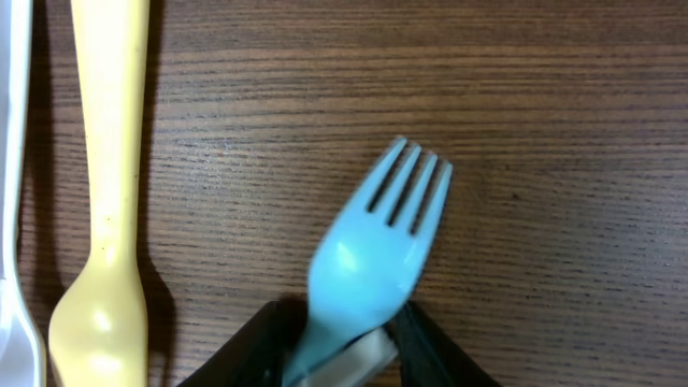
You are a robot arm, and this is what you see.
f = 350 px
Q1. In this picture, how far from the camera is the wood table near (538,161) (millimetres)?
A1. 98mm.

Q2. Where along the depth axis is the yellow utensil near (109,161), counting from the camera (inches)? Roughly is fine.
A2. 4in.

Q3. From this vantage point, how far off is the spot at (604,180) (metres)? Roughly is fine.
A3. 0.10m.

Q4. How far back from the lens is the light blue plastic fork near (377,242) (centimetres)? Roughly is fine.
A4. 9cm.

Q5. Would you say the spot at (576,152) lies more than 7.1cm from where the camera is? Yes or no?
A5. Yes.

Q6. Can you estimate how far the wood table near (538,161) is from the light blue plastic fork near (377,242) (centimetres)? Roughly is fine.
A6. 5cm.

